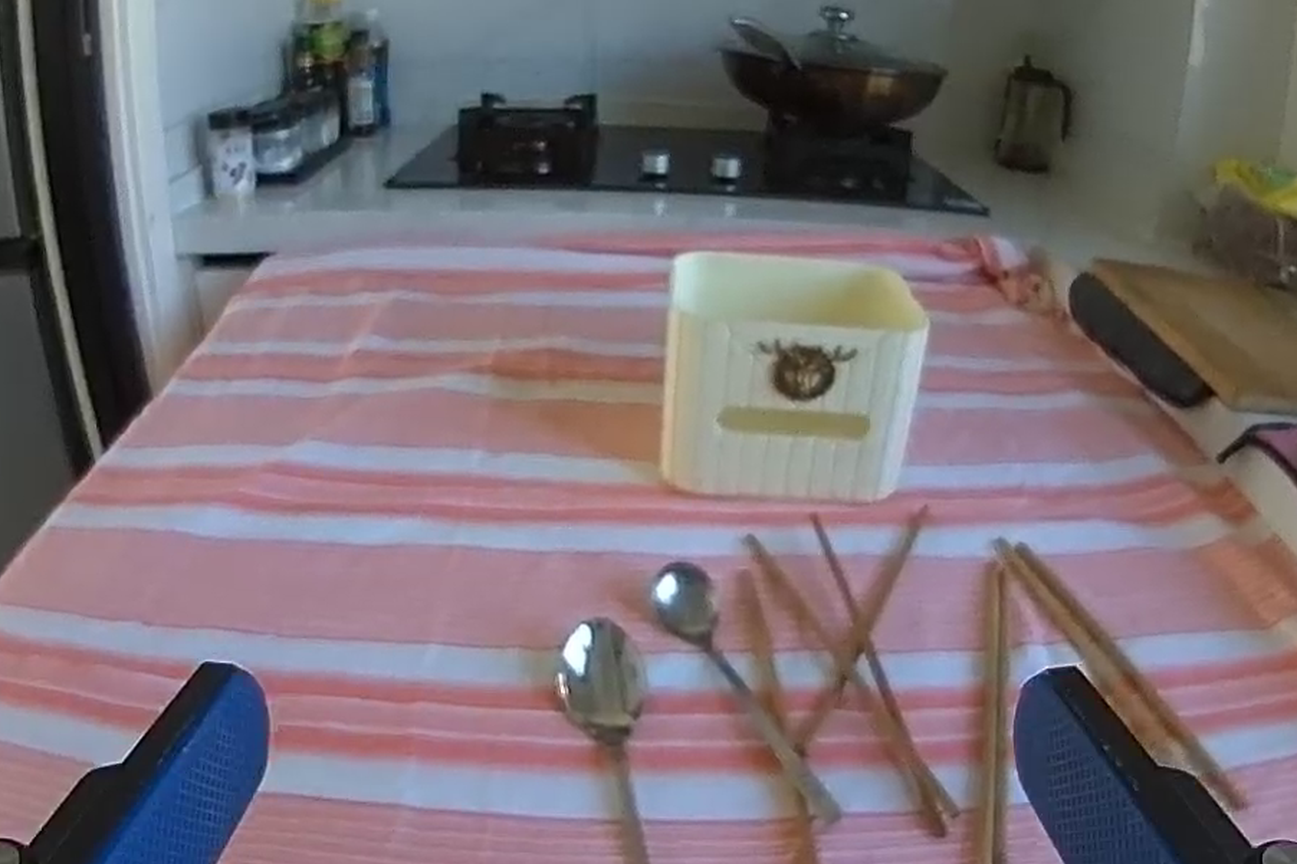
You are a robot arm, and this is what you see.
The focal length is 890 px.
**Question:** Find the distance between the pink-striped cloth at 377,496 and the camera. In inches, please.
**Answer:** Looks like 21.9 inches.

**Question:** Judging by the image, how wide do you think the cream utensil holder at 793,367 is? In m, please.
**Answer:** Around 0.158 meters across.

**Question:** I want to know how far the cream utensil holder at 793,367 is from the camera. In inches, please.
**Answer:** The camera is 20.7 inches from the cream utensil holder at 793,367.

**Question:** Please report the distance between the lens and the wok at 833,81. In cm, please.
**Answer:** 104.6 centimeters.

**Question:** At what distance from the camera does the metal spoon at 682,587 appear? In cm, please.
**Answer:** 46.4 centimeters from the camera.

